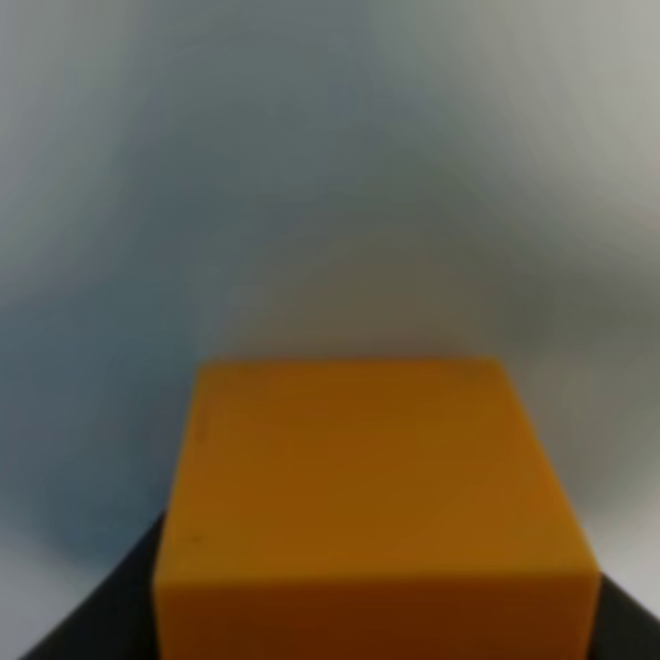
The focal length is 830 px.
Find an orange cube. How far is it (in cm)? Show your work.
Pixel: (370, 510)
Opposite edges: (169, 509), (571, 509)
Span in pixels = 571 − 169 = 402 px
Actual span ≈ 4.0 cm
Distance = focal length × actual span ÷ span in pixels = 830 × 4.0 ÷ 402 = 8.3 cm
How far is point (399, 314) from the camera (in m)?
0.109
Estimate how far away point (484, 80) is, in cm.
9.5
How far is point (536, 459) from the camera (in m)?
0.091
